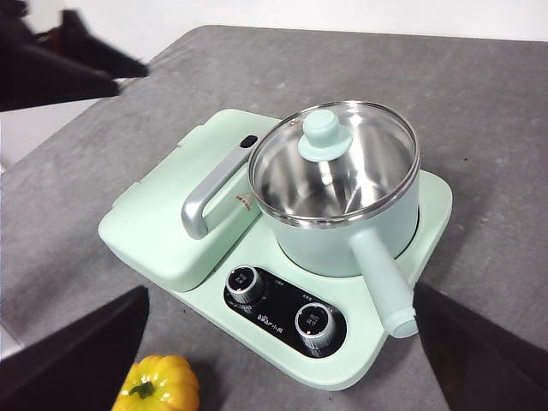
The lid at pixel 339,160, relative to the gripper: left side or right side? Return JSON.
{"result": "right"}

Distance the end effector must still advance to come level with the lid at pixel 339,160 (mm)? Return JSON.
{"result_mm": 231}

